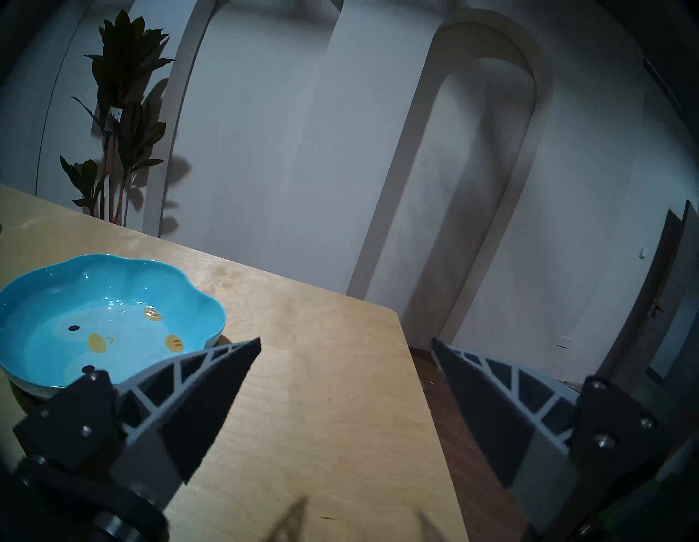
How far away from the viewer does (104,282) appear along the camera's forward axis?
283mm

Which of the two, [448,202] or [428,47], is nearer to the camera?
[428,47]

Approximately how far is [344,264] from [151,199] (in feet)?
4.01

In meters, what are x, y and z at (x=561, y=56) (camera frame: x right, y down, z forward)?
(1.304, -1.293, 1.197)

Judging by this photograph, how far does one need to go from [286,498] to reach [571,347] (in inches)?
110.97

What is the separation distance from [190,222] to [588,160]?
8.445 feet

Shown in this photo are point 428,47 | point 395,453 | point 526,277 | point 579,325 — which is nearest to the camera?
point 395,453

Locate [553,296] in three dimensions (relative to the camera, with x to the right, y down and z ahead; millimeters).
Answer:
(1420, 180, 1658)

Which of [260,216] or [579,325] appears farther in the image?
[579,325]

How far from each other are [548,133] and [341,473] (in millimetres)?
1907

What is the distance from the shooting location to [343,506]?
0.569 feet

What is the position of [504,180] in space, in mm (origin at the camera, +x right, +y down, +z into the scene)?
(1023, -580, 1607)

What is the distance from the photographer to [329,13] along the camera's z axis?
1279 mm

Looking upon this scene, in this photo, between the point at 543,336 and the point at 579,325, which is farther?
the point at 579,325

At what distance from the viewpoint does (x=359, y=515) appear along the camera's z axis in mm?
169

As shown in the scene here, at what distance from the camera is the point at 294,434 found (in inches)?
8.73

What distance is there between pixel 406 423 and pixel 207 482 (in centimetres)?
19.8

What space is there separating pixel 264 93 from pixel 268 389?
1667mm

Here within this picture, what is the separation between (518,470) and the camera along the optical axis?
6.3 centimetres

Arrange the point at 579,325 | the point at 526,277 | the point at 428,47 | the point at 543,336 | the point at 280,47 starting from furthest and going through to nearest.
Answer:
the point at 579,325 → the point at 543,336 → the point at 526,277 → the point at 280,47 → the point at 428,47

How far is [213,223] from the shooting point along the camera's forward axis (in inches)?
64.54

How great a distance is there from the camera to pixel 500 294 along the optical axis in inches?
64.21

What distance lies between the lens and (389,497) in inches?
7.43
